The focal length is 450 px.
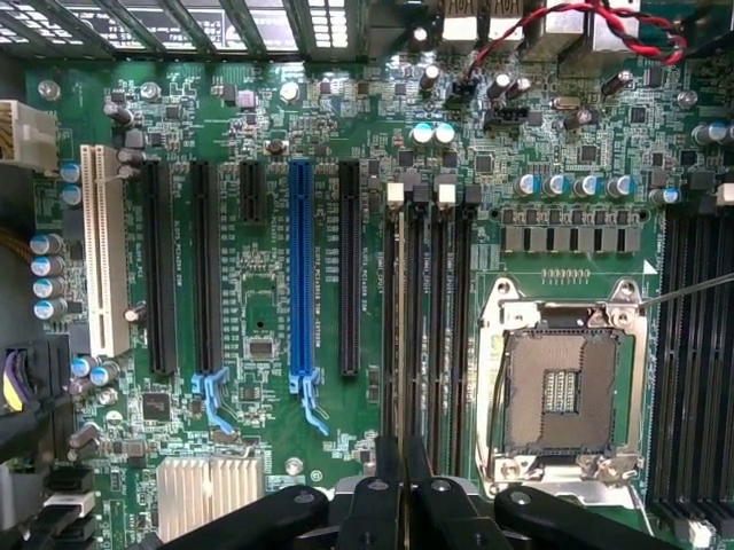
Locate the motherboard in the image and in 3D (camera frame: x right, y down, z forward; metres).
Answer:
(258,288), at (-0.048, 0.003, 0.200)

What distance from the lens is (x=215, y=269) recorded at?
0.20 m

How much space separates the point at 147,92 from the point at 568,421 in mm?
236

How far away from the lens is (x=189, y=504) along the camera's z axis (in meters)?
0.20

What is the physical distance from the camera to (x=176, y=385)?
203mm

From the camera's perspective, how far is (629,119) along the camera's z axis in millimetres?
196

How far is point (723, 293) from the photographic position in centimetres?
20.1

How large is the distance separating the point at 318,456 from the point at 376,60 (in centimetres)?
17.8

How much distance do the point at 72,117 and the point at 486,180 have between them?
18.0 cm

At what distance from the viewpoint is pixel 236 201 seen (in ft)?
0.64

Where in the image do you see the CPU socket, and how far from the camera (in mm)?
(562,391), 206 mm

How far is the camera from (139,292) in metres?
0.20

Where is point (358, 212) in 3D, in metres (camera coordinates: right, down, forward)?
(-0.003, -0.029, 0.192)

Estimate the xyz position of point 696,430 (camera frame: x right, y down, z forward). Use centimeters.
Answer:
(15.4, 7.0, 20.8)

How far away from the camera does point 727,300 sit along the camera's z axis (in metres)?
0.20

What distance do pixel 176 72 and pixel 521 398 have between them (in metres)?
0.21
